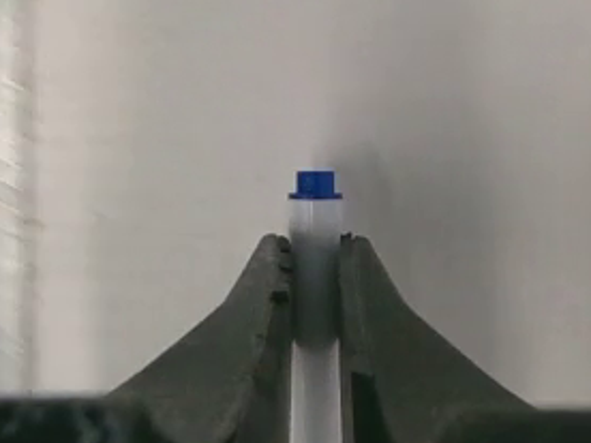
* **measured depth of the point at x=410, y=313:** 10.6 cm
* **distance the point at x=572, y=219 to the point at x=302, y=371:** 6.1 cm
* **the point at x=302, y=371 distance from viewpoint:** 14.1 cm
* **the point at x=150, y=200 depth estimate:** 16.1 cm
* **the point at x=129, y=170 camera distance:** 16.0 cm
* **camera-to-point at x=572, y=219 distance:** 16.0 cm
